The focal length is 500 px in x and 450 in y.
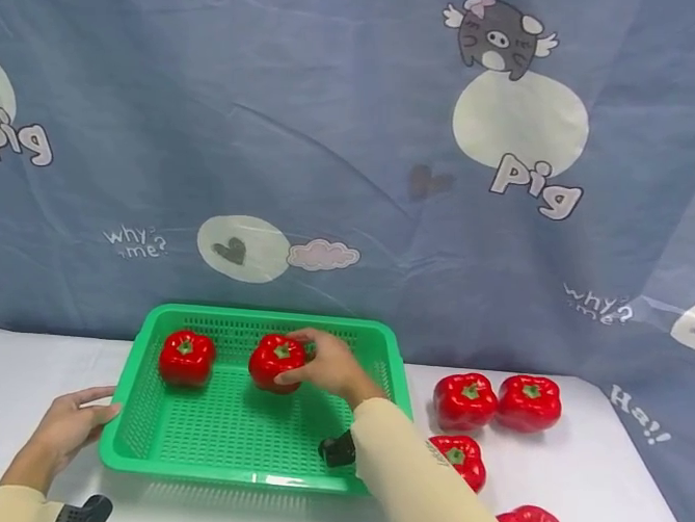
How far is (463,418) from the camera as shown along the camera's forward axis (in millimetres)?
675

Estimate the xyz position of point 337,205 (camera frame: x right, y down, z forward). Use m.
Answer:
(-0.013, -0.074, 0.610)

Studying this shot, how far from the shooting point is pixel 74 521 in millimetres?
409

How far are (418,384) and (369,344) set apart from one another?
13.0cm

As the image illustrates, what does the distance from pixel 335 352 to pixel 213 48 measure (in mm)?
378

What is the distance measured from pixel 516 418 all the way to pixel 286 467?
30.9 cm

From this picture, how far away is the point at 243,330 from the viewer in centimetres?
69.8

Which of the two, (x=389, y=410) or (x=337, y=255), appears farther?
(x=337, y=255)

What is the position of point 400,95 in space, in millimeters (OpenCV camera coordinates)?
(53, -191, 544)

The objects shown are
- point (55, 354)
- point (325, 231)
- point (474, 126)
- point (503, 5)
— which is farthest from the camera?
point (55, 354)

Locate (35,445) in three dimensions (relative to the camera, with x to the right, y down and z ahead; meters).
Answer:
(-0.291, 0.193, 0.429)

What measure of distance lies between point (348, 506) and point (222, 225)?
0.406 m

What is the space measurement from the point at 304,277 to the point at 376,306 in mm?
116

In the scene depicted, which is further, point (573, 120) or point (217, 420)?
point (217, 420)

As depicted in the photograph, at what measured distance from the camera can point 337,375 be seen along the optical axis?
0.552m

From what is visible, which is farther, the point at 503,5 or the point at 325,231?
the point at 325,231

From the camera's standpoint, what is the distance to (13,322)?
29.19 inches

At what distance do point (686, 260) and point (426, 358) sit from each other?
0.352m

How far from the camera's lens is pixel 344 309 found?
28.79 inches

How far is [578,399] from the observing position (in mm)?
801

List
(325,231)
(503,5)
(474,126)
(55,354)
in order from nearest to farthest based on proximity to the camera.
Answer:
1. (503,5)
2. (474,126)
3. (325,231)
4. (55,354)

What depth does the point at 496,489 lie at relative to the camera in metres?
0.668

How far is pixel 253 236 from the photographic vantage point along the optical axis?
63.6 centimetres
